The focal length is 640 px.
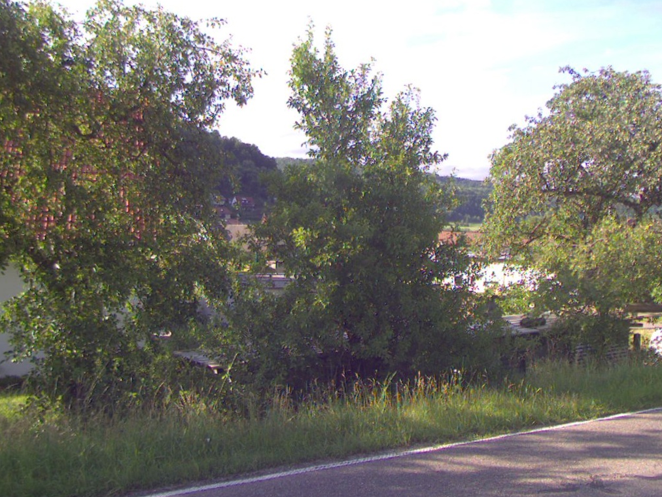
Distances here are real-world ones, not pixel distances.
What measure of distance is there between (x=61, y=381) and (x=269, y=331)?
2.68 metres

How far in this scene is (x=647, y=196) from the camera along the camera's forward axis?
16.0 meters

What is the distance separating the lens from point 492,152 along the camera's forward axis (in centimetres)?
1992

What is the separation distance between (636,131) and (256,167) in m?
9.46

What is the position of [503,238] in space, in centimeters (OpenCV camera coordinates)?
(495, -29, 1899)

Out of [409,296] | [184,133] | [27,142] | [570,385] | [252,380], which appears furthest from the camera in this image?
[184,133]

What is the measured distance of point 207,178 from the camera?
12.5m

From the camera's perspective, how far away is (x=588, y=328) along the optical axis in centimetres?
1207

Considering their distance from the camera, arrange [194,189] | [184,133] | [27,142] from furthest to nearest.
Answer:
[184,133], [194,189], [27,142]

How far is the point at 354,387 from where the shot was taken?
9.08m

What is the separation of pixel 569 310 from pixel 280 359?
21.9 ft

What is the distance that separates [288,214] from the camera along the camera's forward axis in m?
8.29

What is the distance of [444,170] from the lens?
8298mm

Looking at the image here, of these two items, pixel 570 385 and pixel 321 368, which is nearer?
pixel 570 385

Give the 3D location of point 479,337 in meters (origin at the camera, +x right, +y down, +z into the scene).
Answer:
(2.22, 1.30, 9.84)

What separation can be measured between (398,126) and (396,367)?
313 cm

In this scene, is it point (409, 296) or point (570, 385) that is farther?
point (409, 296)

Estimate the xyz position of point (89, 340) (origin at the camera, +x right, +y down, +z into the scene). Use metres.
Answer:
(-3.19, 1.16, 8.26)

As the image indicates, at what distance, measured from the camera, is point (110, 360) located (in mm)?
7673

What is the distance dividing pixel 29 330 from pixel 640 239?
411 inches

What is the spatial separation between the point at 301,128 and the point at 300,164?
55 cm

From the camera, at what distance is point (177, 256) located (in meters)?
10.7

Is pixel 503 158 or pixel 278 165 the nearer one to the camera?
pixel 278 165
